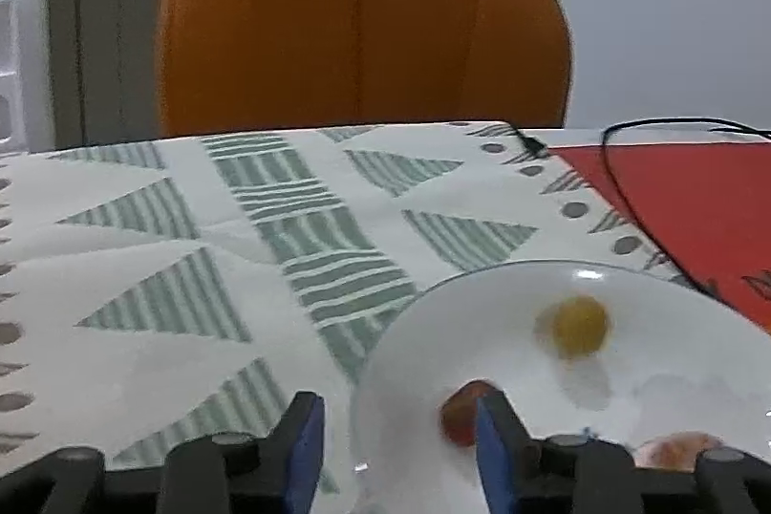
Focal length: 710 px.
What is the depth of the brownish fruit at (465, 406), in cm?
28.0
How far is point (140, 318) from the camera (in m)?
0.307
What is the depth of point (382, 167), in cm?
46.6
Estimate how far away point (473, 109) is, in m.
0.825
